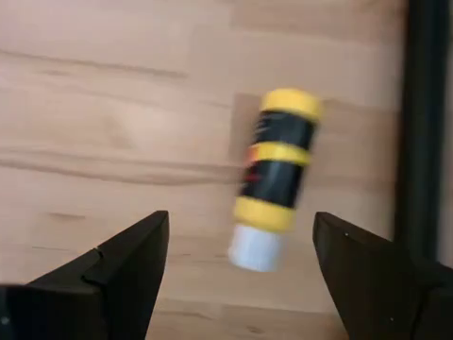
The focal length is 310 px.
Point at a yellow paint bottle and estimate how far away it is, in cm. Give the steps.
Pixel: (274, 175)
Edges: (249, 269), (296, 89)
Span in pixels = sqrt((296 - 249)**2 + (269 - 89)**2) = 186 px
True span ~ 10.0 cm
Depth = focal length * true span / span in pixels = 310 * 10.0 / 186 = 16.7 cm
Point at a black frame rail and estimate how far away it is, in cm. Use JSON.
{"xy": [420, 142], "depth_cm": 18.6}
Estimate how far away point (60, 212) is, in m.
0.189
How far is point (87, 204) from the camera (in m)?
0.189
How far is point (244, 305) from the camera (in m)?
0.188
